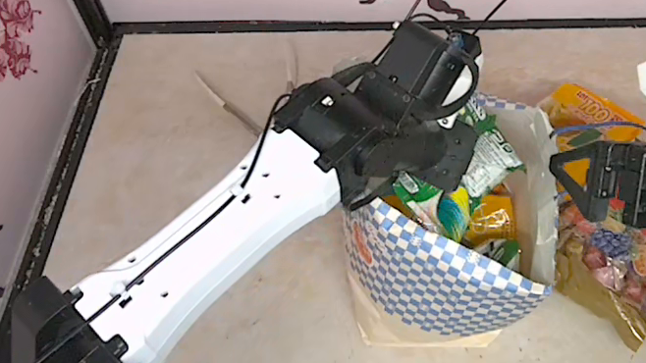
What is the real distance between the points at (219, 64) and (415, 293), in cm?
59.8
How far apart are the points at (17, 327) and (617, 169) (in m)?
0.440
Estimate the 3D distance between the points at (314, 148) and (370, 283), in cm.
35.8
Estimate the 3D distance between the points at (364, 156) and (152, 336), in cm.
18.1
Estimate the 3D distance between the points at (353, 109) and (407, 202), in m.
0.243
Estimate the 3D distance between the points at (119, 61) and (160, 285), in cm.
85.1
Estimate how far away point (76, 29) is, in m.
1.223
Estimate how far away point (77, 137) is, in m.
1.165
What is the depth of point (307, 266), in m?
0.972
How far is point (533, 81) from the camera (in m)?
1.160
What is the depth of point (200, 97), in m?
1.129
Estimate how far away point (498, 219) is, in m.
0.929
